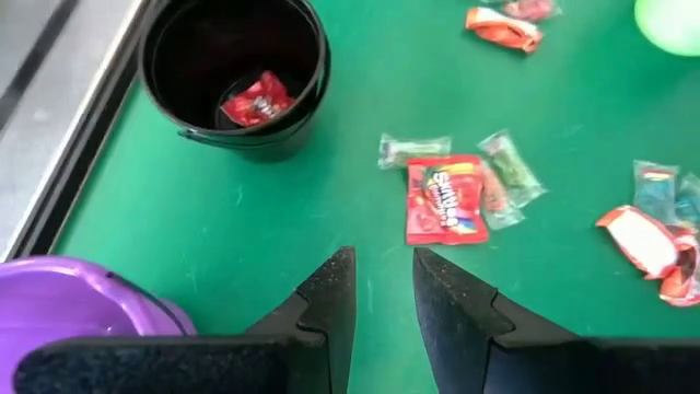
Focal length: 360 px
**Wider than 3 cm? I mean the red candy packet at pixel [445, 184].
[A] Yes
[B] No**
A

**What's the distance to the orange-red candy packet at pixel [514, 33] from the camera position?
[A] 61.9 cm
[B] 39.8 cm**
B

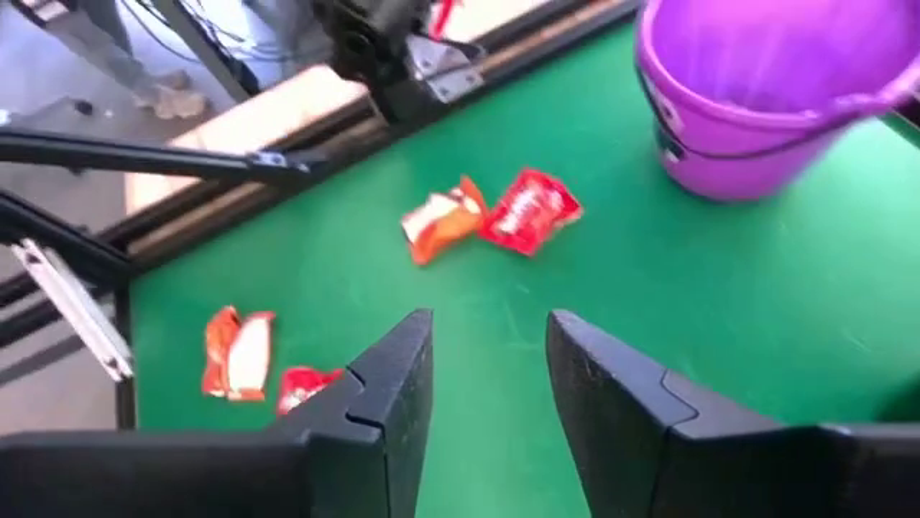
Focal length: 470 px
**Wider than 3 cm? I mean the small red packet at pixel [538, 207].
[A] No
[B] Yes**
B

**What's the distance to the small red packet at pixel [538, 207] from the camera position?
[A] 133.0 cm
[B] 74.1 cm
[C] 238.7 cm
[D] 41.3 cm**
D

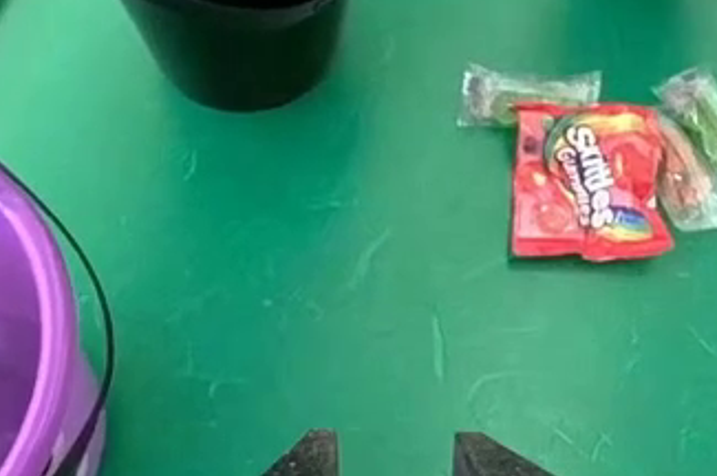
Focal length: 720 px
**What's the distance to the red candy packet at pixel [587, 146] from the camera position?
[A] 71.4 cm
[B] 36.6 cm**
B

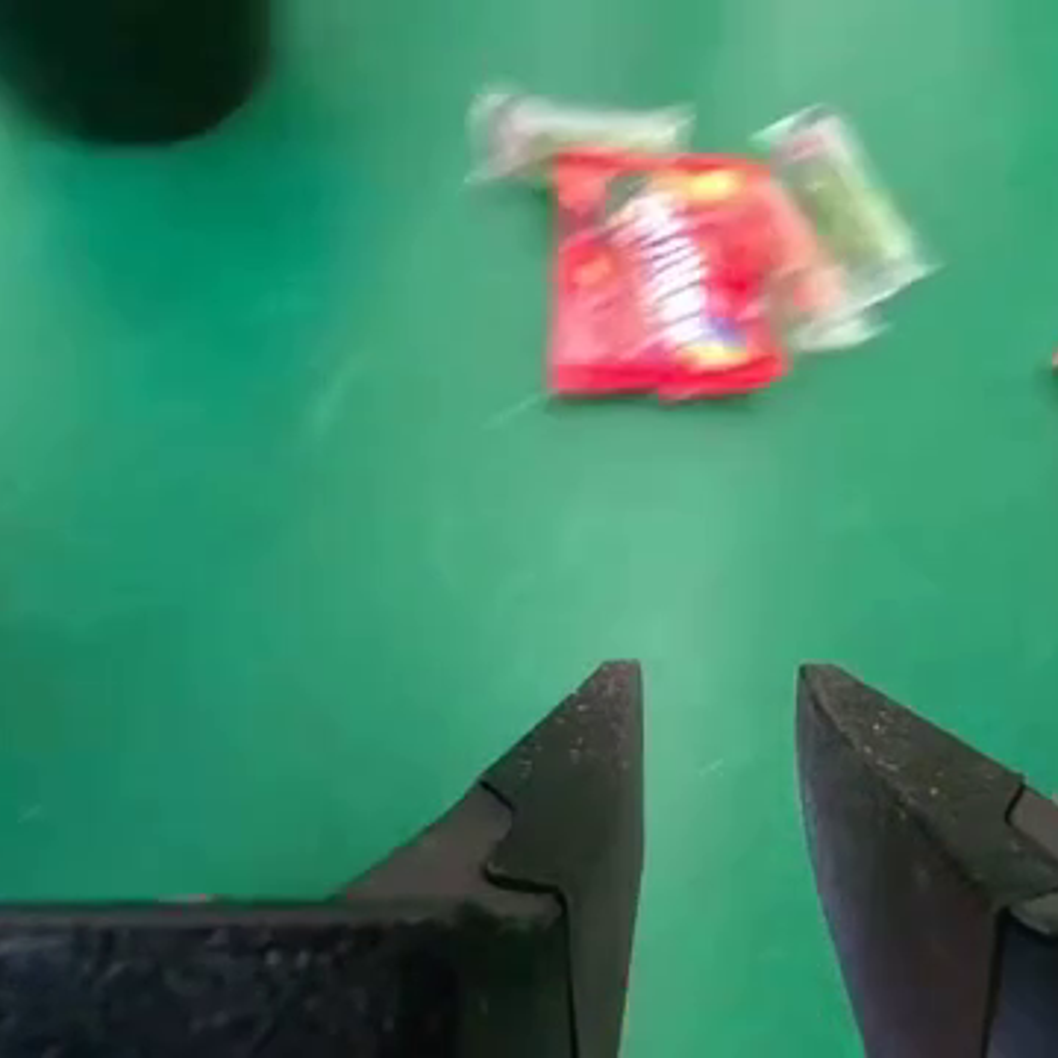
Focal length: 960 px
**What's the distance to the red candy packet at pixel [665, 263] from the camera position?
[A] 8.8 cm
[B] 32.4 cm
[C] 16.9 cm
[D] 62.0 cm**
B

